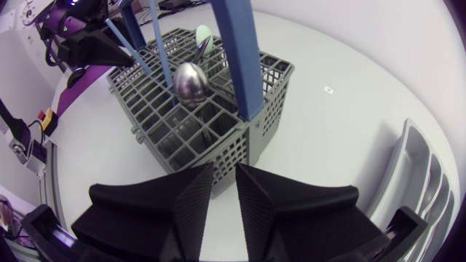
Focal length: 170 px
1. how wide the spoon is?
Around 2.8 centimeters across.
2. Please tell me the depth of the spoon as seen from the camera.
It's 12.3 centimeters away.
